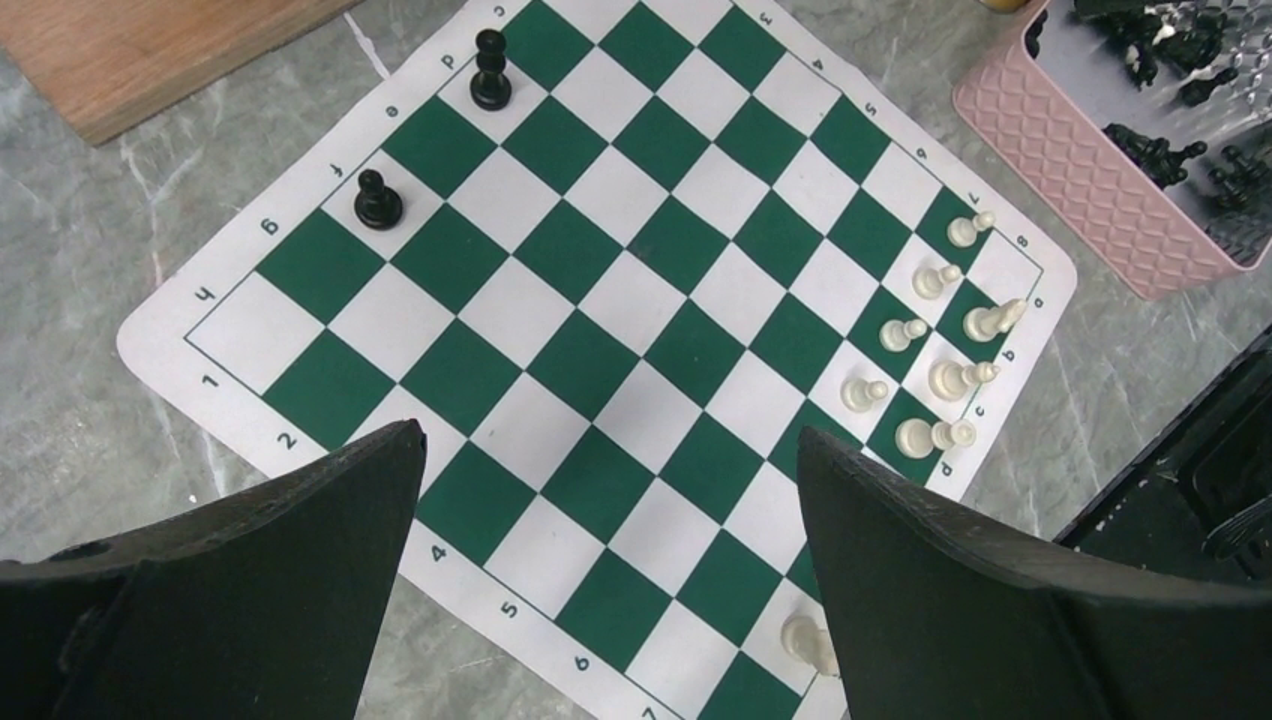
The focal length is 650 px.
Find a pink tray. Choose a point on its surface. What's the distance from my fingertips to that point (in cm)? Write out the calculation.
Where the fingertips would meet: pixel (607, 440), depth ≈ 14.9 cm
Pink tray: pixel (1158, 251), depth ≈ 33.9 cm
Forward = object depth − fingertip depth = 33.9 − 14.9 = 19.0 cm
Right of the fingertips ≈ 28.4 cm
Down from the fingertips ≈ -7.7 cm
Distance = √(forward² + right² + down²) = √(19.0² + 28.4² + (-7.7)²) = 35.0 cm
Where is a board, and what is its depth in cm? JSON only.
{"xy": [624, 296], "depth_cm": 29.6}
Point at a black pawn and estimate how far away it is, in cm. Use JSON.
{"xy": [377, 203], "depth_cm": 26.4}
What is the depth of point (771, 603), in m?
0.287
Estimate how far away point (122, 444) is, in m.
0.242
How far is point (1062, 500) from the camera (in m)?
0.333
